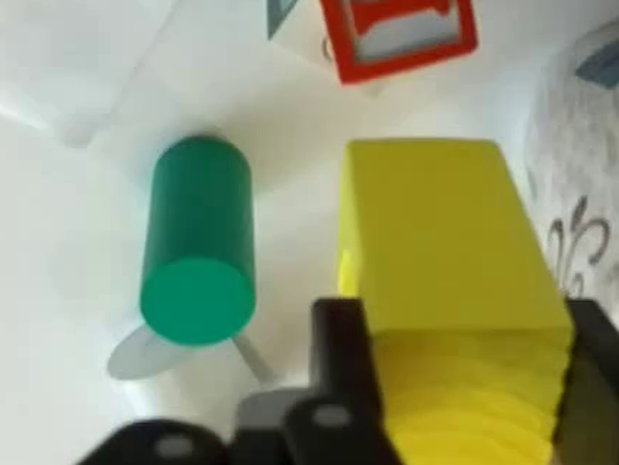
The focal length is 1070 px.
A string stretched from the yellow wooden block @ x=432, y=228 to the red-framed letter cube @ x=394, y=3 would measure 6 centimeters.
The green cylinder @ x=201, y=228 is roughly 3 centimeters across.
In the comparison between the green cylinder @ x=201, y=228 and the yellow wooden block @ x=432, y=228, the closer to the camera is the yellow wooden block.
